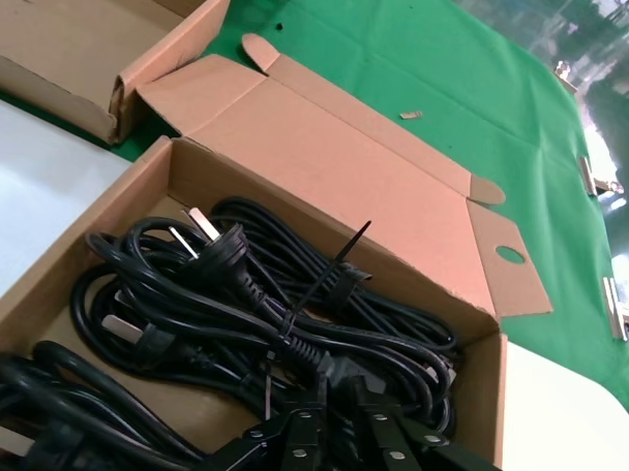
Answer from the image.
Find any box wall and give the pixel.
(112,227)
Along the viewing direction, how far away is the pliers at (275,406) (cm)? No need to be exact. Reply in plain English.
I'd need a view that shows the pliers, and this one doesn't.
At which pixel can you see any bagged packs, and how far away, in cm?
No bagged packs in view, so I can't say.
